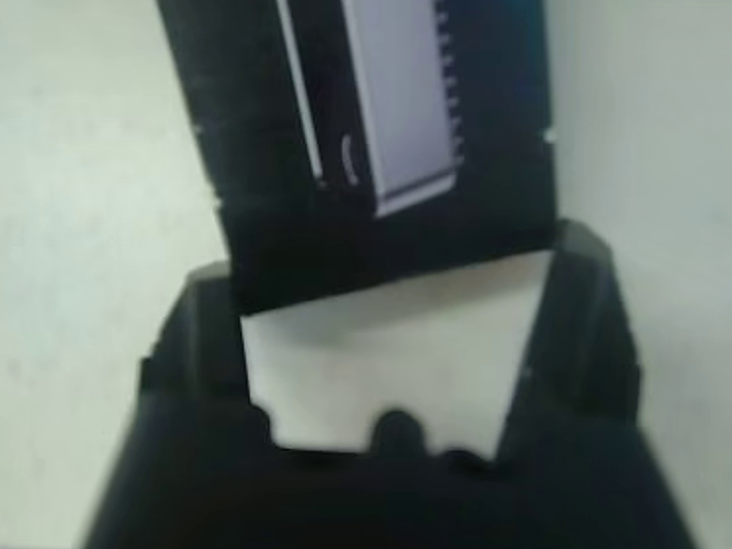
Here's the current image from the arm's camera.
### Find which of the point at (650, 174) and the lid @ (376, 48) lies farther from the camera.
the point at (650, 174)

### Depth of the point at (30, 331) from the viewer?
roughly 12.9 cm

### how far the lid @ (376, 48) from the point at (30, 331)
roughly 9.8 cm

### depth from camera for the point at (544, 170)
roughly 10.2 cm

